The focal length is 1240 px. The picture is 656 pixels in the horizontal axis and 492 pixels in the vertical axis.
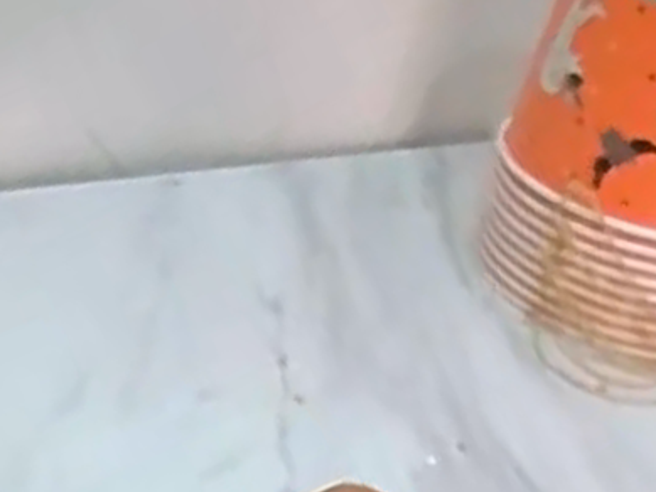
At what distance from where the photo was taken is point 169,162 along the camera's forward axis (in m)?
0.742

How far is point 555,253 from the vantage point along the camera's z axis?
0.637 metres

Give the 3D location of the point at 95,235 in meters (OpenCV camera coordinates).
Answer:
(-0.126, -0.006, 0.668)

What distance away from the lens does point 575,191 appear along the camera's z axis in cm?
62.7

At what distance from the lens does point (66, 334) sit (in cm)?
62.0

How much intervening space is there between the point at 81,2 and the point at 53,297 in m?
0.163

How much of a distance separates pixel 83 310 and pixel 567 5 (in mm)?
286

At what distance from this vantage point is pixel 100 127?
2.335 ft

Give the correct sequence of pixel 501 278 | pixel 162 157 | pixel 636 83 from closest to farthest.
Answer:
pixel 636 83
pixel 501 278
pixel 162 157

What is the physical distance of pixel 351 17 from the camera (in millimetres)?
743

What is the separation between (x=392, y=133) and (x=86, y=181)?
205mm

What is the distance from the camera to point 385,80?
0.781 meters

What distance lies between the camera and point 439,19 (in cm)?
77.8

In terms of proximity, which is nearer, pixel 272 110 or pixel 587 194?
pixel 587 194

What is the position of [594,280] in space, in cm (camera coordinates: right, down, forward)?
(12.9, 1.6, 63.4)

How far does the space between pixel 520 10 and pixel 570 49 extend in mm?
185

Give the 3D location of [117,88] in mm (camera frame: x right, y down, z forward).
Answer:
(-120, -90, 701)

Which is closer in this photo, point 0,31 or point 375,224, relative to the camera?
point 0,31

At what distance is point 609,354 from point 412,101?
23.0cm

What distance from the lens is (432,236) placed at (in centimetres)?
72.0

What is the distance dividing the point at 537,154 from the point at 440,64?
172 millimetres

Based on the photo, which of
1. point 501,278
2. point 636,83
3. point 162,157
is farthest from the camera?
point 162,157

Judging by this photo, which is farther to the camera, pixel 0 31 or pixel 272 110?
pixel 272 110
